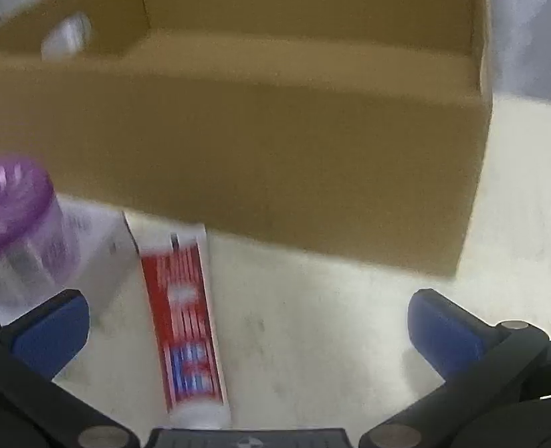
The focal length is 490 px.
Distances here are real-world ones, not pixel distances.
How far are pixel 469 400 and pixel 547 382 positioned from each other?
2.3 cm

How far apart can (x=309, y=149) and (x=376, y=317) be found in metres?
0.096

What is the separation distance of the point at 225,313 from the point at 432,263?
0.117 m

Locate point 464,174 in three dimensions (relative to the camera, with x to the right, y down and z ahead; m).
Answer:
(0.088, -0.021, 0.220)

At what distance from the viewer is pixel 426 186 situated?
0.232 m

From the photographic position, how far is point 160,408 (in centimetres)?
23.0

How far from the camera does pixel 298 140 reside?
23.6 cm

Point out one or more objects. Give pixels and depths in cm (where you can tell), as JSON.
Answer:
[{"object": "open brown cardboard box", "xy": [228, 147], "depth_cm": 25.5}, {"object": "red toothpaste tube", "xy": [184, 321]}]

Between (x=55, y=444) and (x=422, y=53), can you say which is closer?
(x=55, y=444)

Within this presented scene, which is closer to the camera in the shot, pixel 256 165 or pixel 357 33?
pixel 256 165

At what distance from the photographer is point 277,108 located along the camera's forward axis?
22.6 cm

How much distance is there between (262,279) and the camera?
0.933 ft

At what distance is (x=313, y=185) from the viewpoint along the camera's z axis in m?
0.255

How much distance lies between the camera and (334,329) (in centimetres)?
25.7

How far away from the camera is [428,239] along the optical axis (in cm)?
25.5

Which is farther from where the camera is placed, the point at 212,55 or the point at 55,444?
the point at 212,55

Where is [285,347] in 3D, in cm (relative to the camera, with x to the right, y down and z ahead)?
(0.5, 6.4, 25.2)

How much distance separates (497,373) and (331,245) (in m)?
0.210
